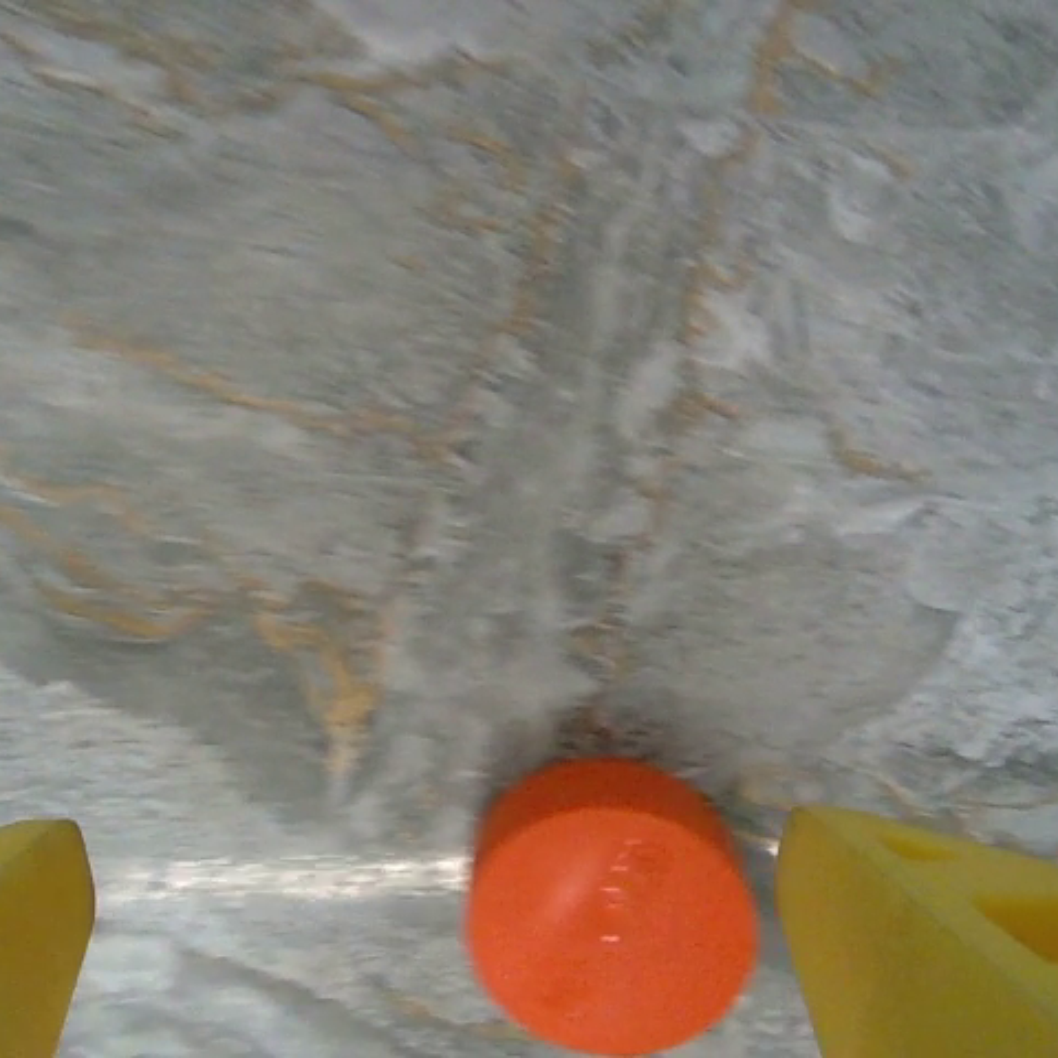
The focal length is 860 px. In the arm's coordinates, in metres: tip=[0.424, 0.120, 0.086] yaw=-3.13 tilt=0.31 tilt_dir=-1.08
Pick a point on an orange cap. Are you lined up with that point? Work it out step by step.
Orange cap: at (609, 920)
Where the gripper would land: (484, 657)
Gap right in the image ≈ 0.023 m
Gap up in the image ≈ -0.041 m
Image right, in the arm's axes = (cos(yaw), sin(yaw)) = (cos(-3.13), sin(-3.13)) = (-1.000, -0.012)
Image up, in the arm's axes = (-sin(yaw), cos(yaw)) = (0.012, -1.000)
Move = gap right × image right + gap up × image up = 0.023 × (-1.000, -0.012) + (-0.041) × (0.012, -1.000) = (-0.023, 0.041) m
New position = tip + move = (0.424, 0.120) + (-0.023, 0.041) = (0.401, 0.161) m
Length of the move = √((-0.023)² + 0.041²) = 0.047 m
Lined up (within 0.02 m)? 0.047 ≥ 0.02, so no
